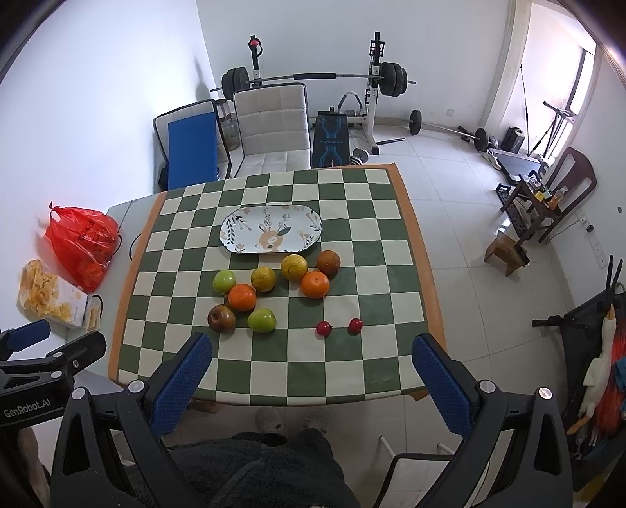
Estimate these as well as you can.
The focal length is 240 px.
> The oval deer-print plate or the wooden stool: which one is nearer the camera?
the oval deer-print plate
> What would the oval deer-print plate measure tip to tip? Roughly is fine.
about 11 in
